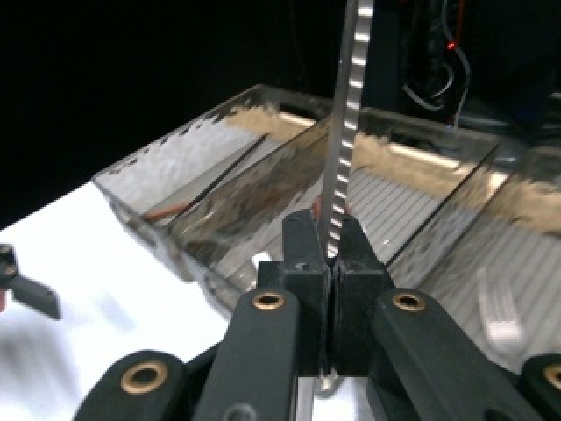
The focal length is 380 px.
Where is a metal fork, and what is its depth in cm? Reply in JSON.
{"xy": [498, 313], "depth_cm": 28.8}
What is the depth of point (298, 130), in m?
0.532
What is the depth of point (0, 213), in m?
0.789
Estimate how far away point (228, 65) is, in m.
1.257
